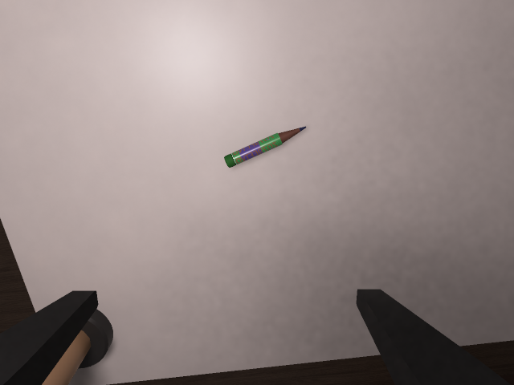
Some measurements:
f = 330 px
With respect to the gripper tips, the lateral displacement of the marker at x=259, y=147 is 1.7 cm to the right.
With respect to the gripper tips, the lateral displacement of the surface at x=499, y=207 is 31.2 cm to the right.
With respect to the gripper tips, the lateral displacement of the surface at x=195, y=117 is 5.2 cm to the left.
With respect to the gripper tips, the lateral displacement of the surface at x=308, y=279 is 8.1 cm to the right.
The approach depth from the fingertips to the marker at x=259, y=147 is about 24.2 cm.
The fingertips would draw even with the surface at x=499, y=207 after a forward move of 26.6 cm.
